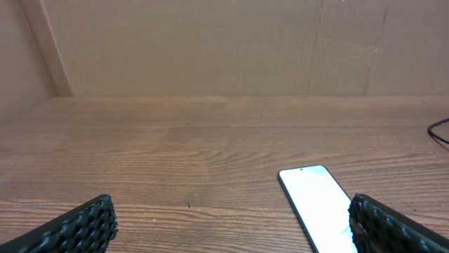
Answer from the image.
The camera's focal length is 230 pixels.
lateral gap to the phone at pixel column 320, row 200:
Right: 124 mm.
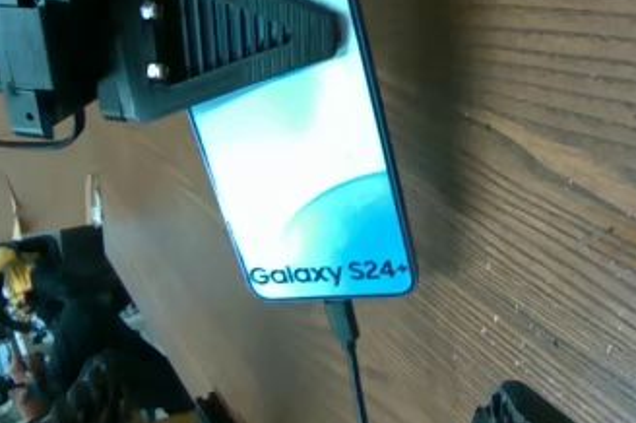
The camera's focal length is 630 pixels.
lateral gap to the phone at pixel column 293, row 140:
Left: 11 mm.
